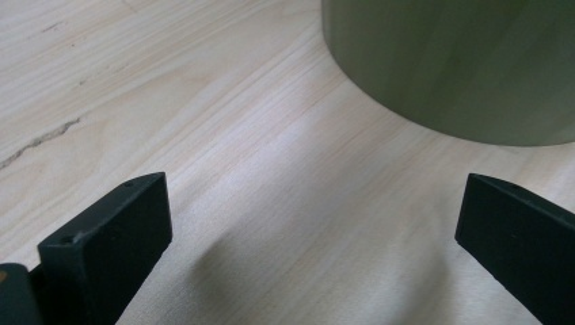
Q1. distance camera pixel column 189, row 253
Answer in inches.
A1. about 4.3 inches

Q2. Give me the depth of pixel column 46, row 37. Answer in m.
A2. about 0.173 meters

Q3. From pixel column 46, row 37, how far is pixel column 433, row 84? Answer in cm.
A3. about 21.2 centimeters

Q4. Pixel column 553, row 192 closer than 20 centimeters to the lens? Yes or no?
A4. yes

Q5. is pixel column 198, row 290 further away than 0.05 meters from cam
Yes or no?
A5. yes

